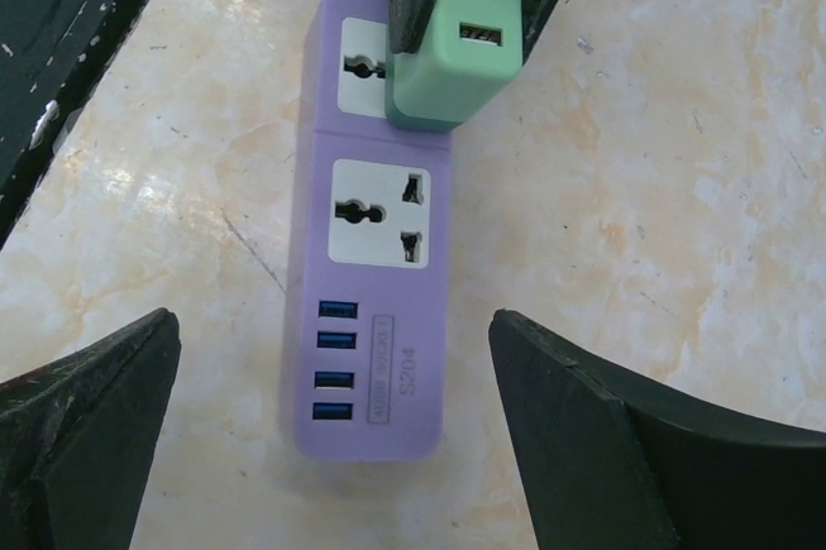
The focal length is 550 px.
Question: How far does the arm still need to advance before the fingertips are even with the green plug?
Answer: 48 mm

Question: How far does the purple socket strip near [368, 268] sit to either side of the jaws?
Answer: 9 mm to the right

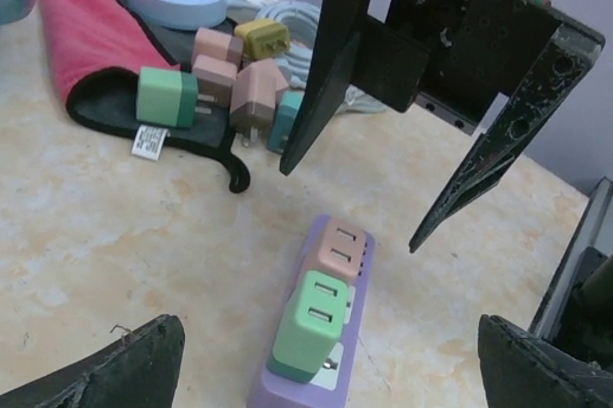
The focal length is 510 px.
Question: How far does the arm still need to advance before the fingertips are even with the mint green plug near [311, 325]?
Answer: 53 mm

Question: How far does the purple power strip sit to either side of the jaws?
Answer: 11 mm to the left

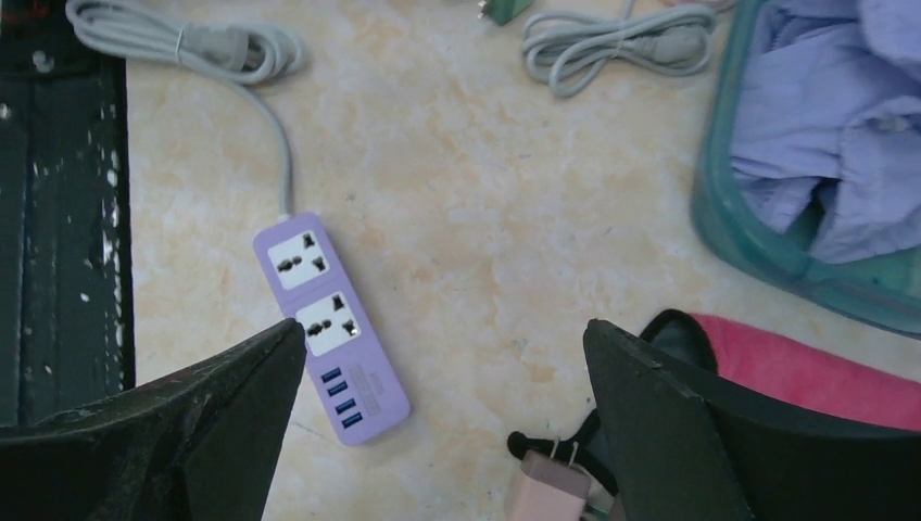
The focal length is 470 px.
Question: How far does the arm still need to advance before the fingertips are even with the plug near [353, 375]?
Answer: 59 mm

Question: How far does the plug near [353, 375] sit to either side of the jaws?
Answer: 64 mm to the left

